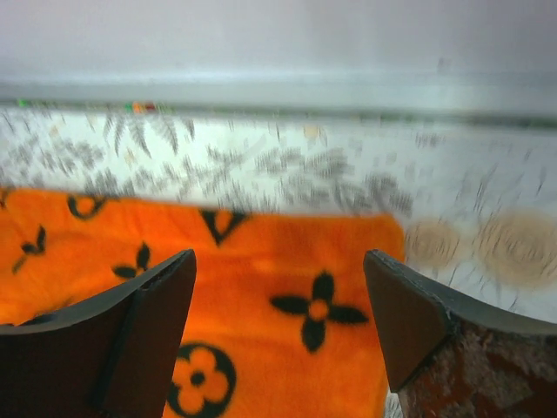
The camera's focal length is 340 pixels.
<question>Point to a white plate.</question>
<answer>not found</answer>
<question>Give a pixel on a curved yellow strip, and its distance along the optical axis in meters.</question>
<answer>not in the image</answer>
